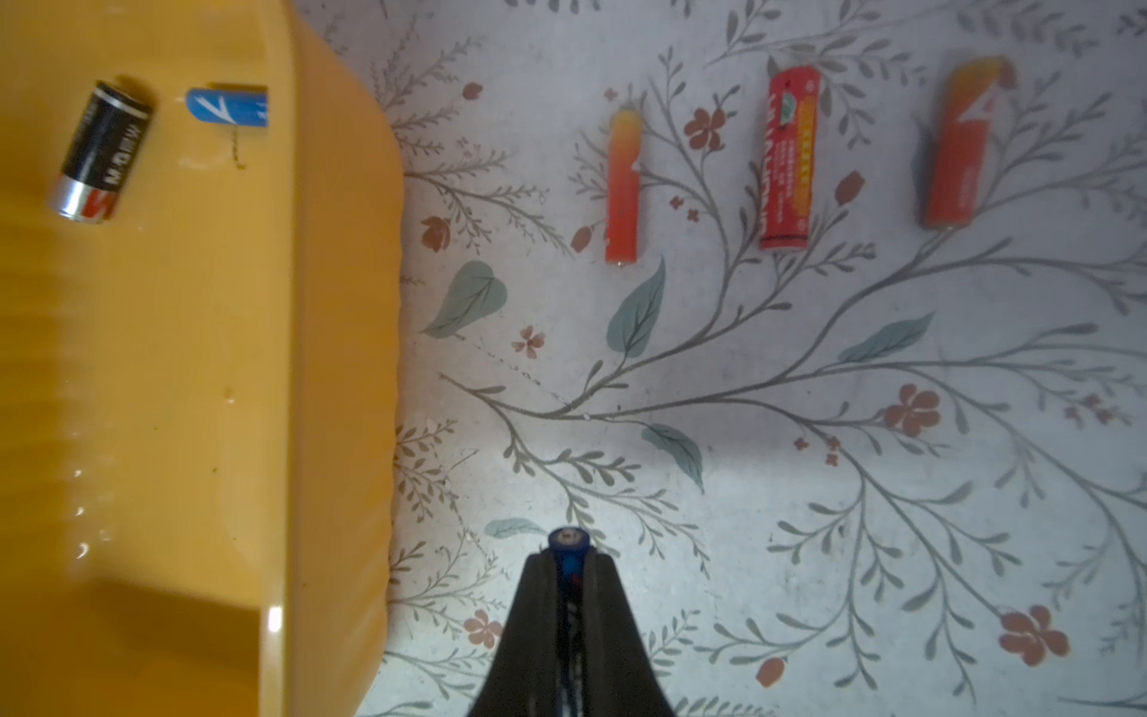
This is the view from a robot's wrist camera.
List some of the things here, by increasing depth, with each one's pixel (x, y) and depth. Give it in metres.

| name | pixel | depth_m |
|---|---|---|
| red battery | [972, 91] | 0.113 |
| red battery | [794, 94] | 0.116 |

